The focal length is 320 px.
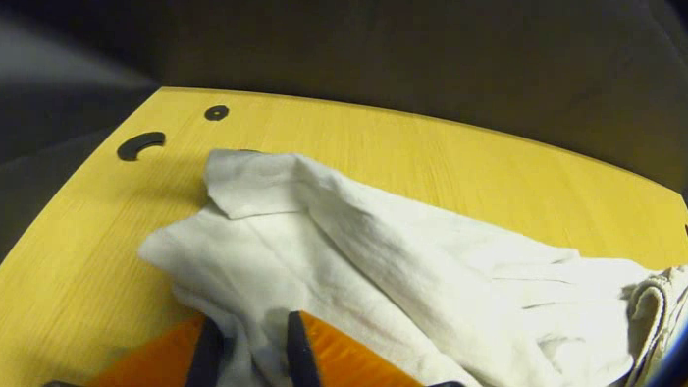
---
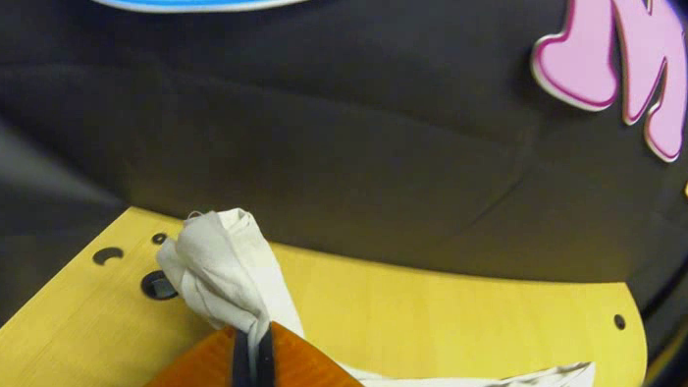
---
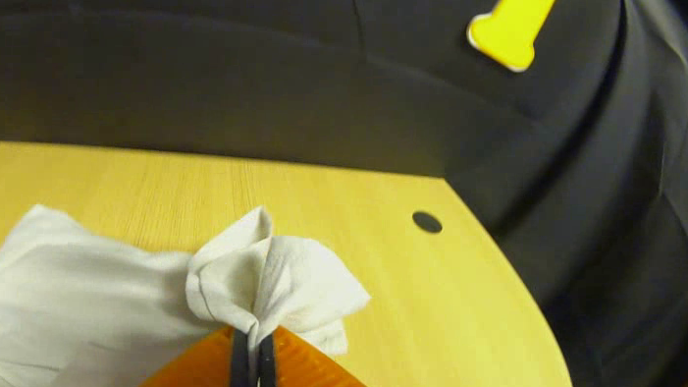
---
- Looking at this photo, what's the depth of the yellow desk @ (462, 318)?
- 13.4 inches
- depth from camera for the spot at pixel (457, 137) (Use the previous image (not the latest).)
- 9.7 inches
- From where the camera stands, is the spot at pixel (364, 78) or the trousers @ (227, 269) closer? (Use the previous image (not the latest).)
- the trousers @ (227, 269)
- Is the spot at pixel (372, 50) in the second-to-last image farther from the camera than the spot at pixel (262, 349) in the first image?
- yep
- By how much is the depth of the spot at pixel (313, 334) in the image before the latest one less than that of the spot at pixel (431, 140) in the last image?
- 6.2 inches
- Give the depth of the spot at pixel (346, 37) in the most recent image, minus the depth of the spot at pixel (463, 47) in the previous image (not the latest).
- 3.9 inches
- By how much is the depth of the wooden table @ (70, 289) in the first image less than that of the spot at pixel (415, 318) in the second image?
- 10.1 inches
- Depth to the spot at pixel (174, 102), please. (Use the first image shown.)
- 11.0 inches
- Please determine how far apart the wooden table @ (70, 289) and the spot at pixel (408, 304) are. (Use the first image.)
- 7.1 inches
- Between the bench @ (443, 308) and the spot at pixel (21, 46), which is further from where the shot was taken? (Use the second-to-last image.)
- the bench @ (443, 308)
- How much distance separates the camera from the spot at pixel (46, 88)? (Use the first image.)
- 8.0 inches
